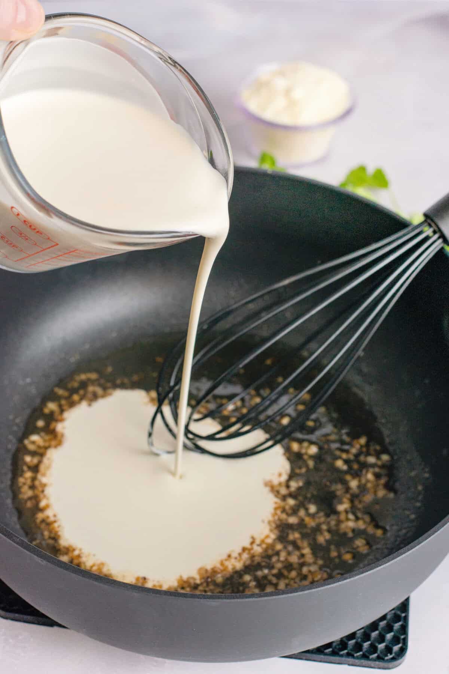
<question>Determine whether the small white bowl is narrower than 3 cm.</question>
<answer>no</answer>
